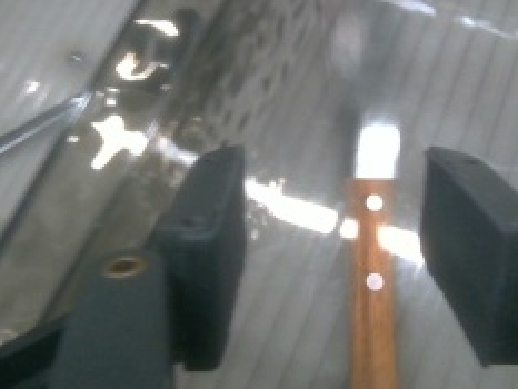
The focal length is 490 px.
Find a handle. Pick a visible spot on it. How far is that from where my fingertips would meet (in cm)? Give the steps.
Where the fingertips would meet: pixel (328, 179), depth ≈ 11.2 cm
Handle: pixel (374, 370), depth ≈ 16.4 cm
Forward = object depth - fingertip depth = 16.4 - 11.2 = 5.2 cm
Right of the fingertips ≈ 2.0 cm
Down from the fingertips ≈ 6.8 cm
Total distance = √(forward² + right² + down²) = √(5.2² + 2.0² + 6.8²) = 8.8 cm
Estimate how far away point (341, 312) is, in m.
0.176
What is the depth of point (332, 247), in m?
0.185
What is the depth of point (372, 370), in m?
0.164
